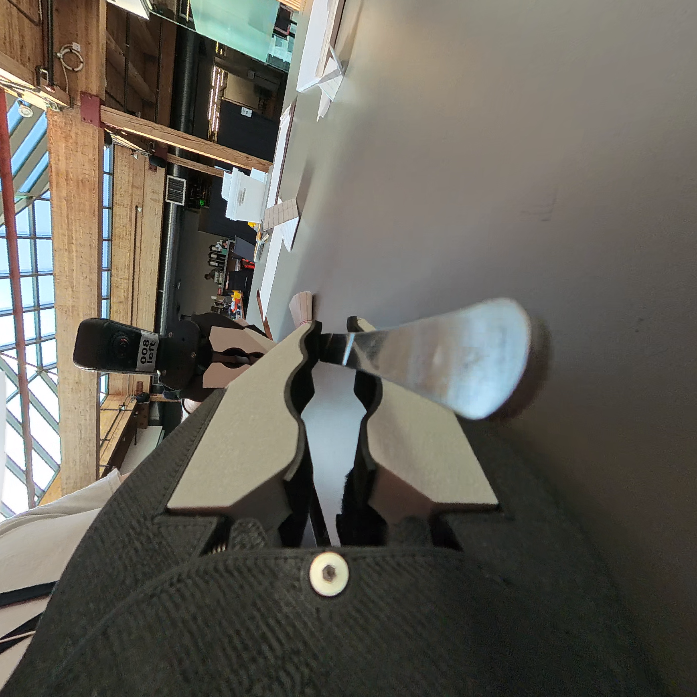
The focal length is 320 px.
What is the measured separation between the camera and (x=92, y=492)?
41.4 cm

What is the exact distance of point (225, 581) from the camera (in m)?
0.049

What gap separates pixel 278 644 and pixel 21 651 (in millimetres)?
361

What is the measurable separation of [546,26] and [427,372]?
0.363 ft

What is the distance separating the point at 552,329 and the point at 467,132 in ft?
0.280

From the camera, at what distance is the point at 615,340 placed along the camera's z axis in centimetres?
7.0

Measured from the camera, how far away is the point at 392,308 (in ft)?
0.512

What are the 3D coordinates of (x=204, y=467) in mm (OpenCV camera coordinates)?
(-32, 26, 70)

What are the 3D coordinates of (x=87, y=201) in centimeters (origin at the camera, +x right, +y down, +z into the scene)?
(-374.4, -211.1, 446.3)

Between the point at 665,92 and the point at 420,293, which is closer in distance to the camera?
the point at 665,92

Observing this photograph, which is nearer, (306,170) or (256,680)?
(256,680)

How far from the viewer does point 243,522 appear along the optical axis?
0.060m

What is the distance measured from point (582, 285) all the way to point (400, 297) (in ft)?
0.260

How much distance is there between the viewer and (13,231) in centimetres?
416.1

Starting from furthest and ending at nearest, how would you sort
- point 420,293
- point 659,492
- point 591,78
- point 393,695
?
1. point 420,293
2. point 591,78
3. point 659,492
4. point 393,695

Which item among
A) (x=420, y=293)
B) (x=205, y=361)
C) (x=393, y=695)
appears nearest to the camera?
(x=393, y=695)

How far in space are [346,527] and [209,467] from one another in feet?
0.394

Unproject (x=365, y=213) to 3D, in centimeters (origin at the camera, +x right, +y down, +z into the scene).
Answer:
(1.0, -8.4, 20.1)

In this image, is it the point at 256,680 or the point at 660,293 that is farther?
the point at 660,293

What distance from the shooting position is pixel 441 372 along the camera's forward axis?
0.063m

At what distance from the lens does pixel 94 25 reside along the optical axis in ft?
12.530

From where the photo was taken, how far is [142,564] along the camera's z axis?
0.176ft

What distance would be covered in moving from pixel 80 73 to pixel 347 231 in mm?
6073
